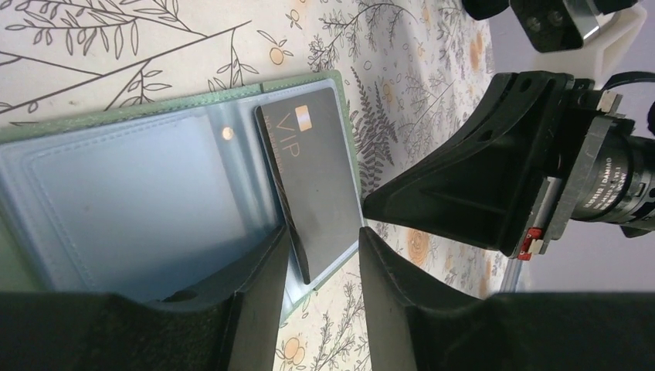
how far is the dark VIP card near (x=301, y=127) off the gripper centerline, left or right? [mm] left 10
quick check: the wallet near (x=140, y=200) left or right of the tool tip left
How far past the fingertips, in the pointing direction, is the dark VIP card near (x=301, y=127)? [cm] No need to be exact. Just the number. 4
